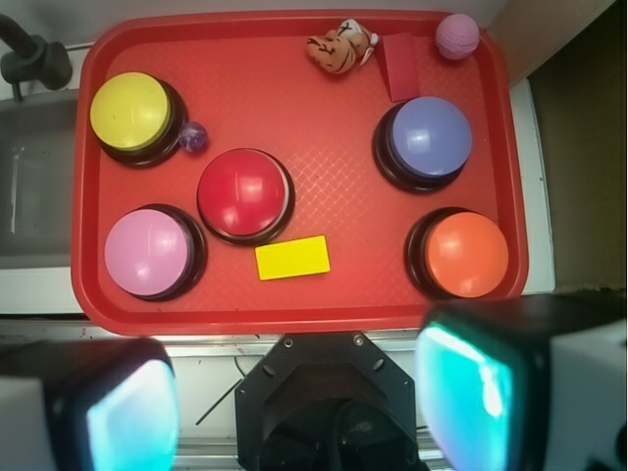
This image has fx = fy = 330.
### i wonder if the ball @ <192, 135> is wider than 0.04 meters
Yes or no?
No

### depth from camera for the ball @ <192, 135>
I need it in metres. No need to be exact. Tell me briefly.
The distance from the camera to the ball @ <192, 135> is 0.28 meters.

